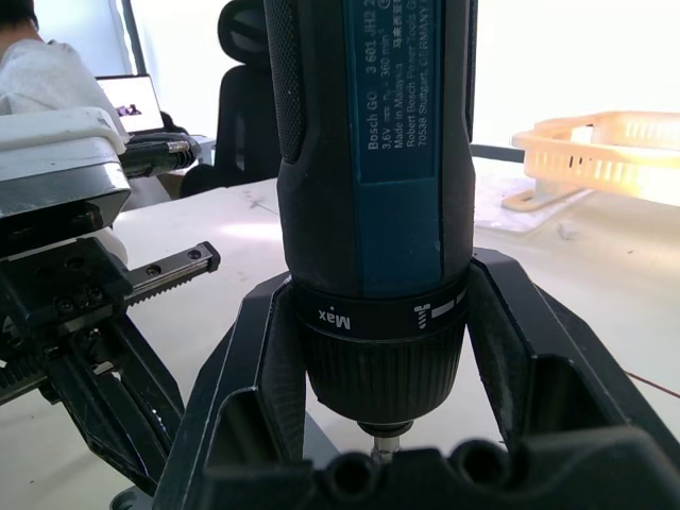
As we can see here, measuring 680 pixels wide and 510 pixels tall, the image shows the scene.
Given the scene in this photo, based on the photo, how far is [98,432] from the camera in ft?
0.388

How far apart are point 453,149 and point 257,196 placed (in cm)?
52.7

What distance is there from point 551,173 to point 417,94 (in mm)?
428

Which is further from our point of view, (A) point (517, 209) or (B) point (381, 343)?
(A) point (517, 209)

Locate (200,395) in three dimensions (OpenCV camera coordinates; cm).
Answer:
(-2.1, 2.2, 6.2)

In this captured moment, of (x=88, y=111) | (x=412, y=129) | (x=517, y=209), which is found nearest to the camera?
(x=412, y=129)

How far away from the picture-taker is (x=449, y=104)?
65mm

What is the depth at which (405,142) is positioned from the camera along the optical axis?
0.065 meters

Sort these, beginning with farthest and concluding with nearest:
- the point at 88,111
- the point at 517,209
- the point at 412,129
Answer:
the point at 517,209, the point at 88,111, the point at 412,129

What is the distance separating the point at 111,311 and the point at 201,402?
0.306 feet

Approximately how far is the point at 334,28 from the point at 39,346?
128 millimetres

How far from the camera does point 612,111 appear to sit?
0.607 m

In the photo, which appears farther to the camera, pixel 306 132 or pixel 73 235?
pixel 73 235

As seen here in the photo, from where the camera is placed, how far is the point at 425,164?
0.067 metres

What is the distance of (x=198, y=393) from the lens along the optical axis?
2.47 inches

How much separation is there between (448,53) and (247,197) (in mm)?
531

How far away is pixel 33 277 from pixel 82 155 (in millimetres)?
44

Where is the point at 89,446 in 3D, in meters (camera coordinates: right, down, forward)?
(-0.071, 0.055, 0.117)

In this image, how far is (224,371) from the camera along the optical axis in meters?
0.065

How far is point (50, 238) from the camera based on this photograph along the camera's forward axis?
123 millimetres

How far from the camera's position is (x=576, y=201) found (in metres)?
0.508

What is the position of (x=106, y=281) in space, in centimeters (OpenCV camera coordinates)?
(-7.7, 0.9, 13.7)

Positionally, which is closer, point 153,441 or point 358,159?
point 358,159
